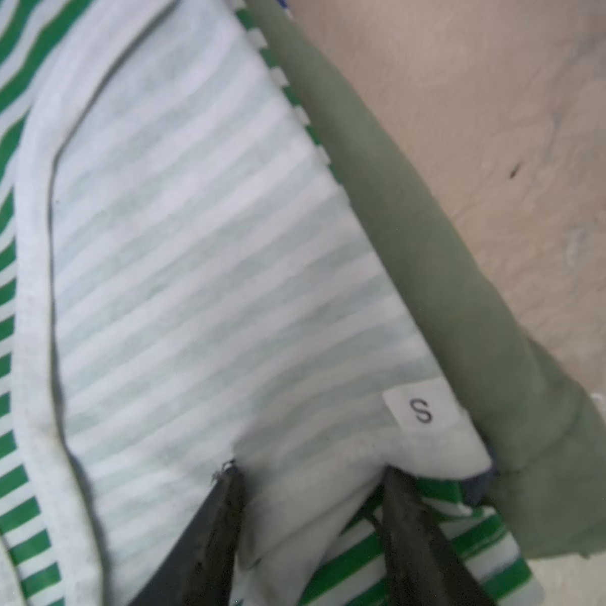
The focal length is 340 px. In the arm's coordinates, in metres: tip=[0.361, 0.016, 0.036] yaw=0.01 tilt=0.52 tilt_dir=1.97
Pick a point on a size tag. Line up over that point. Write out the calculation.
Size tag: pixel (421, 412)
Spot straight below the gripper: (316, 494)
Gap right in the image ≈ 0.027 m
Gap up in the image ≈ 0.026 m
Image right, in the arm's axes = (cos(yaw), sin(yaw)) = (cos(0.01), sin(0.01)) = (1.000, 0.010)
Image up, in the arm's axes = (-sin(yaw), cos(yaw)) = (-0.010, 1.000)
Move = gap right × image right + gap up × image up = 0.027 × (1.000, 0.010) + 0.026 × (-0.010, 1.000) = (0.027, 0.026) m
Target = tip + move = (0.361, 0.016) + (0.027, 0.026) = (0.388, 0.042) m
Distance to move = √(0.027² + 0.026²) = 0.037 m
Lined up to begin with (within 0.02 m)? 0.037 ≥ 0.02, so no
